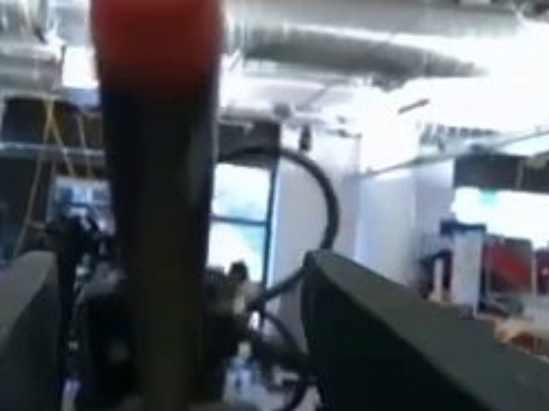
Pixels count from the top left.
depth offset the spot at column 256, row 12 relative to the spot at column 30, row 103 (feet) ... -2.7
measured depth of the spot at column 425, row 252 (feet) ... 17.9
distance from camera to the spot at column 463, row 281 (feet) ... 17.3
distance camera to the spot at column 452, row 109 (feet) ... 18.0
